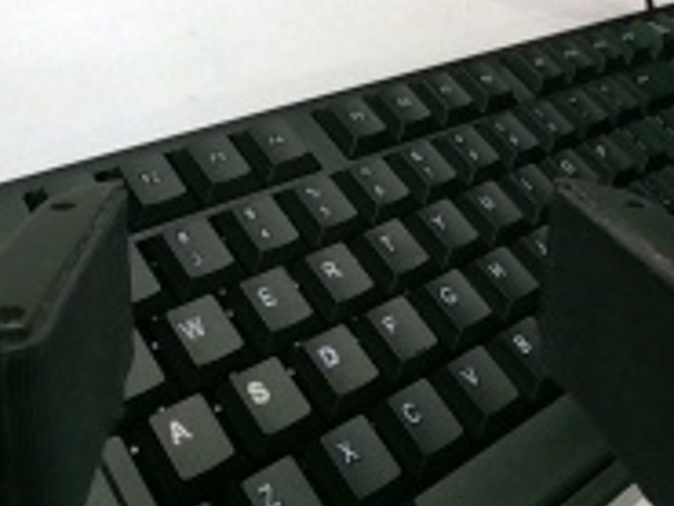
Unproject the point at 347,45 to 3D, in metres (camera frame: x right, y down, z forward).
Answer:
(0.004, -0.076, 0.282)

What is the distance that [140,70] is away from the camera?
0.239 m

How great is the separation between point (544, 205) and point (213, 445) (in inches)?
4.82

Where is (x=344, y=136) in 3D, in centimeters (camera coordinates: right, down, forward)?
(0.2, -3.2, 21.6)

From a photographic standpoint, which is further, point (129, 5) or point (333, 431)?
point (129, 5)

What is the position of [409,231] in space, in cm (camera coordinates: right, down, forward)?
(1.8, -0.6, 20.7)

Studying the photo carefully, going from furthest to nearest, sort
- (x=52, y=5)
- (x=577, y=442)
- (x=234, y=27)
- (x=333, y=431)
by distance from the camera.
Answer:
(x=234, y=27), (x=52, y=5), (x=577, y=442), (x=333, y=431)

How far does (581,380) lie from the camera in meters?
0.098

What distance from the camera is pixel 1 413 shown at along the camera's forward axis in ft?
0.219

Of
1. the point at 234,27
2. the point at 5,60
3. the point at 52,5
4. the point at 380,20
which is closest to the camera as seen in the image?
the point at 5,60

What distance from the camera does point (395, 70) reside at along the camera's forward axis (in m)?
0.282

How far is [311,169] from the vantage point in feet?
0.682

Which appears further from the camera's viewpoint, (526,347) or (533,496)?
(526,347)

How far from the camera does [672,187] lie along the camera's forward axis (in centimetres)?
25.5

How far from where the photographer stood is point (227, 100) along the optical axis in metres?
0.243

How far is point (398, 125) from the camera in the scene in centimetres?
22.6

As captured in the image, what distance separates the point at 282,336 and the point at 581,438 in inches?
2.81

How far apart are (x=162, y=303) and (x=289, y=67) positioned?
12.3cm

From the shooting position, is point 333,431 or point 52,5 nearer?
point 333,431

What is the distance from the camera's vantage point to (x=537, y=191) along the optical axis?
229 mm

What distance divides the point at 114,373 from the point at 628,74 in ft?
0.833

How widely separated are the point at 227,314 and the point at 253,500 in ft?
0.135

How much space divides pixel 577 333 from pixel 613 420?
1.1 centimetres
